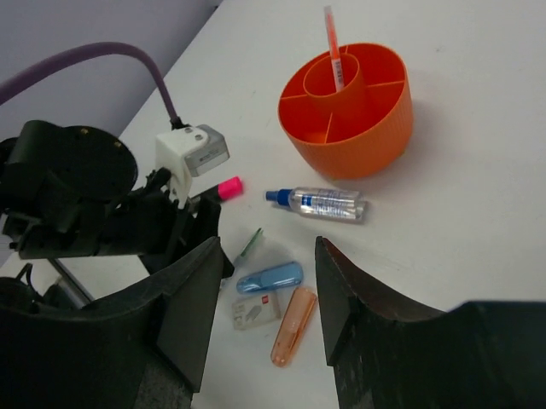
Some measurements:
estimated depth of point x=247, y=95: 603 mm.
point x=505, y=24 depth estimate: 434 mm.
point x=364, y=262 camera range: 367 mm.
